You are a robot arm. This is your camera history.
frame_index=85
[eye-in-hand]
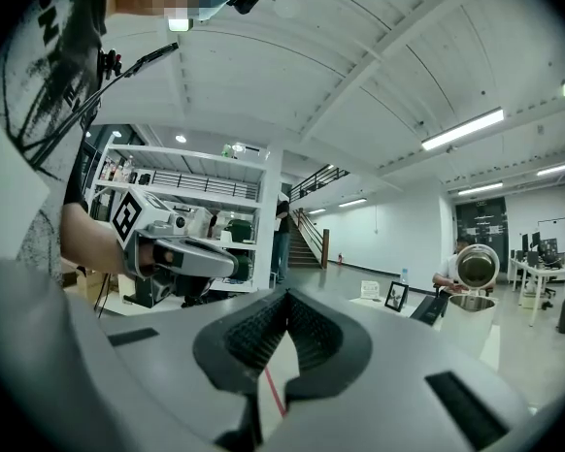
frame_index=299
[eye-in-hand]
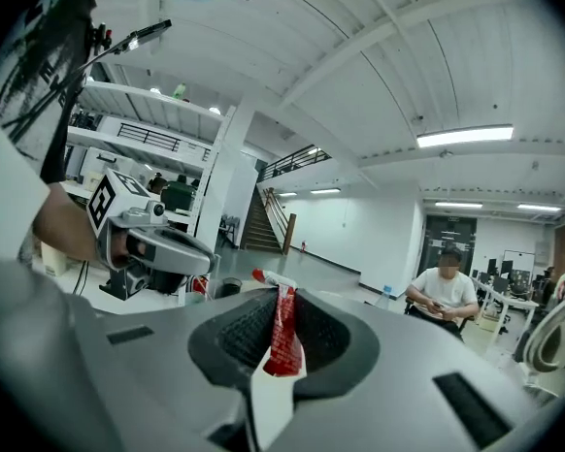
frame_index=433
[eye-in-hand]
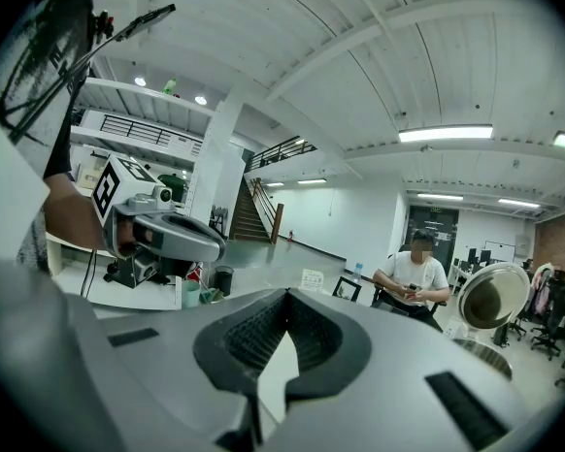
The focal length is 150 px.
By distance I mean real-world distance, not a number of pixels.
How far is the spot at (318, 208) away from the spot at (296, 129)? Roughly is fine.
I get 3.1 m.
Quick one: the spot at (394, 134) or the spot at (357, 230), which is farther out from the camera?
The farther one is the spot at (357, 230).
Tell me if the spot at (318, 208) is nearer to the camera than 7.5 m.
yes
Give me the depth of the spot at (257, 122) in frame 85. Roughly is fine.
Close to 2.0 m.
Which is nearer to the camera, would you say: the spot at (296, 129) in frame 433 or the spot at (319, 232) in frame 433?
The spot at (296, 129) in frame 433 is closer.
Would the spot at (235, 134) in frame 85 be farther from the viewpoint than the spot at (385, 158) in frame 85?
no
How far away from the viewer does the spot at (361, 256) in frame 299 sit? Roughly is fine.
3.6 m or so.
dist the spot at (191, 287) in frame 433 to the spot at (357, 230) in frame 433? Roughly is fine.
Somewhere around 3.9 m.
